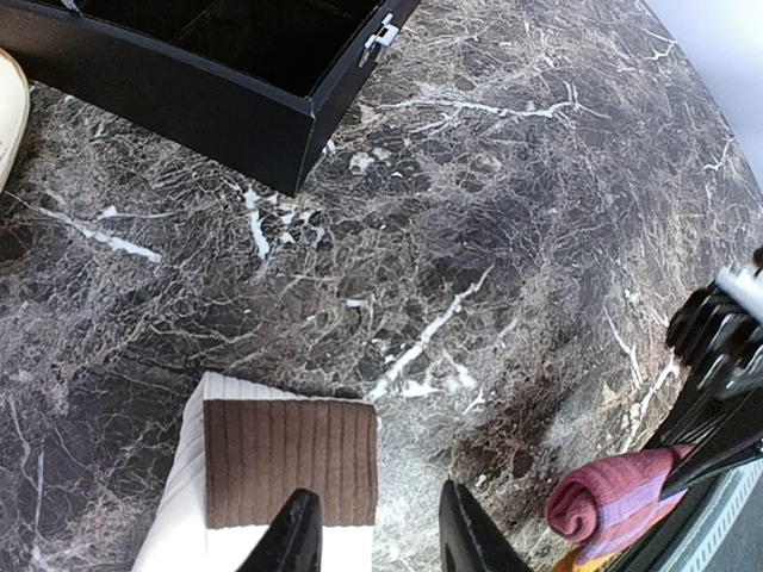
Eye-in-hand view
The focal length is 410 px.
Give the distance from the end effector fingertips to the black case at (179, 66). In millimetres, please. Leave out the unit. 169
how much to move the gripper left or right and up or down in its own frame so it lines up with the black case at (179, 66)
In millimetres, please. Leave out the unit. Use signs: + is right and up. (-80, 111)
